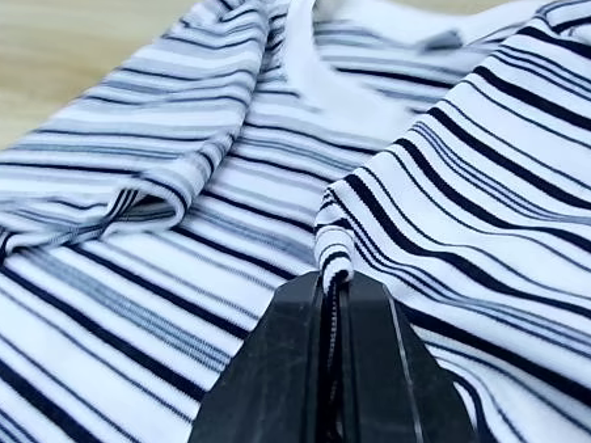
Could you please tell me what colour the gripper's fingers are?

Black

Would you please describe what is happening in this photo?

A gripper is pinching a fold of a white garment with black and grey stripes. The fabric is bunched and folded in places, and it fills most of the view. Part of a light wood-coloured surface shows behind it.

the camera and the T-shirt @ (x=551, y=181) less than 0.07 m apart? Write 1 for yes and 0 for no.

0

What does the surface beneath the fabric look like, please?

Light, wood-coloured surface

